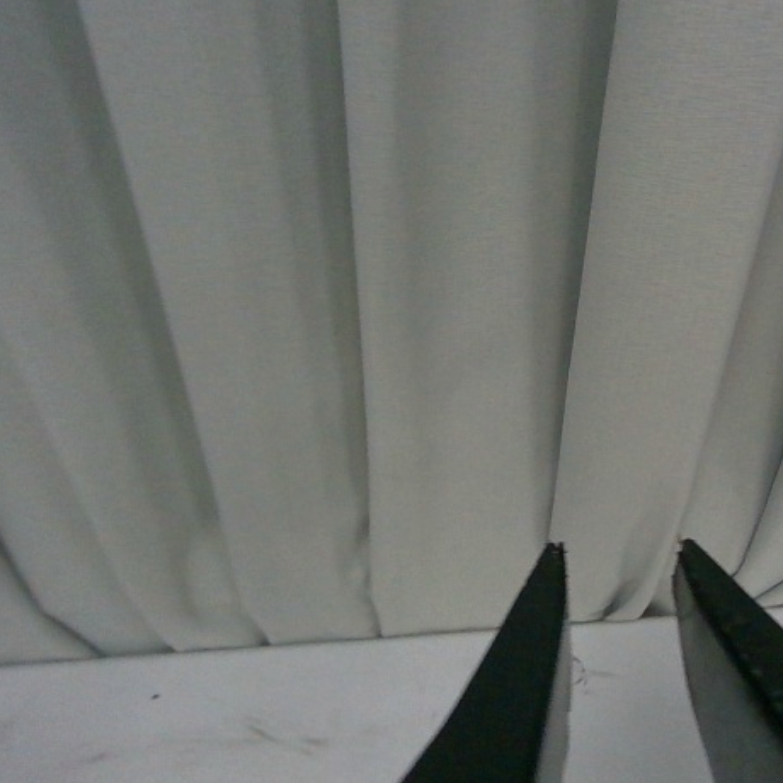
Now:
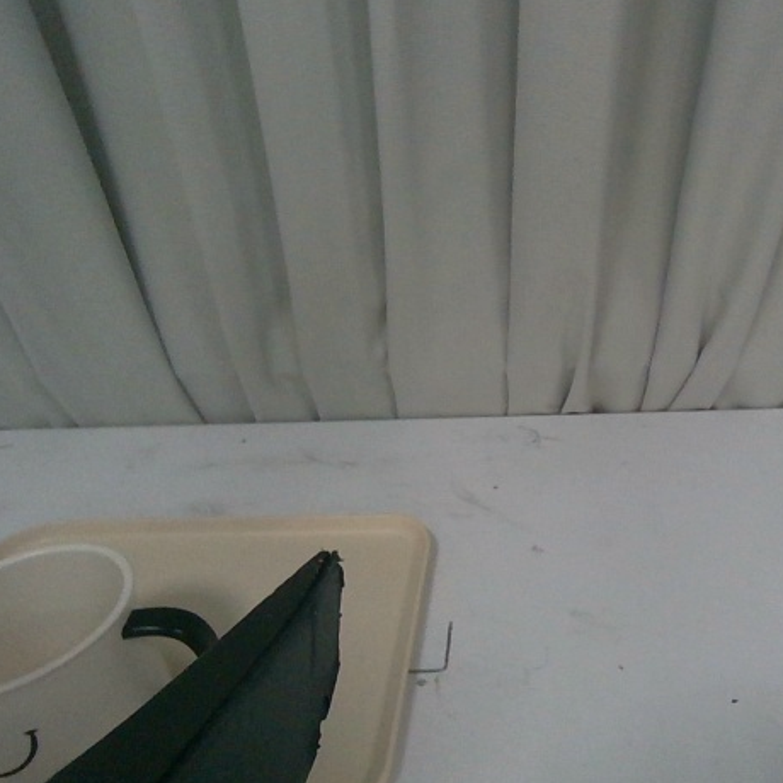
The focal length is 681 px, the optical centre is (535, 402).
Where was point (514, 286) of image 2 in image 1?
[566, 496]
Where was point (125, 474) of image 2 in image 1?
out of view
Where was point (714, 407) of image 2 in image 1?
out of view
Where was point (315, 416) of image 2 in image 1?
[264, 642]
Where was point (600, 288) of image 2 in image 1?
[689, 492]
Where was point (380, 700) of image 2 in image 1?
out of view
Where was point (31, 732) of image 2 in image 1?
out of view
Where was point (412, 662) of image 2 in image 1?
out of view
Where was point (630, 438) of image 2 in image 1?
hidden
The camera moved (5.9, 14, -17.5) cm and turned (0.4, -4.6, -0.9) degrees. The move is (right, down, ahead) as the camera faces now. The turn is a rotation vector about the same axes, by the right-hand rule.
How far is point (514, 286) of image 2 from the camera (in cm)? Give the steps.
Same point in image 1: (566, 496)
Lens distortion: small
With the camera's turn undone = (566, 496) rotated by (-0.4, 4.6, 0.9) degrees = (620, 502)
Disparity in y = 502 − 286 = 216 px
Pixels from centre = 502 − 402 = 100 px
Depth = (focal length × move down − pixels from centre × move ahead) / disparity = (681 × 14 − 100 × (-17.5)) / 216 = (9534 − (-1750)) / 216 = 11284 / 216 = 52.2 cm
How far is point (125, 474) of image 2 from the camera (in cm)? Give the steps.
Same point in image 1: out of view, so can't triangulate
Estimated depth ≈ 54.9 cm
